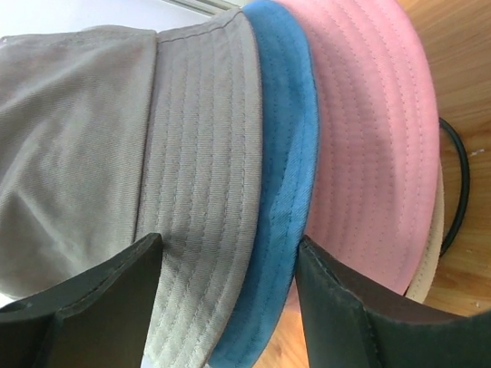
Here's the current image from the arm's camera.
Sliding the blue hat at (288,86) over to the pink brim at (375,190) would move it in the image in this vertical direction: down.
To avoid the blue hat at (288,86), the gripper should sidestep left.
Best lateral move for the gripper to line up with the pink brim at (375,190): right.
